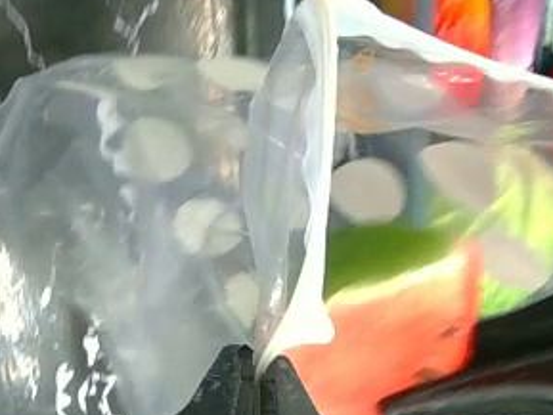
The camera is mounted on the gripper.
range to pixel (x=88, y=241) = 33.8 cm
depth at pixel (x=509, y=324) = 19.4 cm
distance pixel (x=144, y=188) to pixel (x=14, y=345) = 9.2 cm
